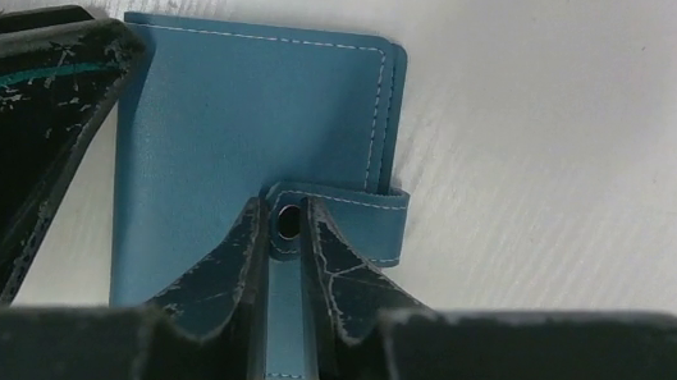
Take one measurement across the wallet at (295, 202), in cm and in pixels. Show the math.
True size ~ 8.5 cm
Edges: (115, 191), (405, 210)
Apparent size = sqrt((405 - 115)**2 + (210 - 191)**2) = 291 px
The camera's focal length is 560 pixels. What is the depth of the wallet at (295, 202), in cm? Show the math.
Distance from the camera = focal length * true size / apparent size = 560 * 8.5 / 291 = 16.4 cm
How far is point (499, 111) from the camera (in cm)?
16.0
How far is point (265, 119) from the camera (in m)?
0.158
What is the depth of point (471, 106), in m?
0.160
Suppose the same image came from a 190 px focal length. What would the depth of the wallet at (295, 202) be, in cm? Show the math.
Distance from the camera = focal length * true size / apparent size = 190 * 8.5 / 291 = 5.5 cm
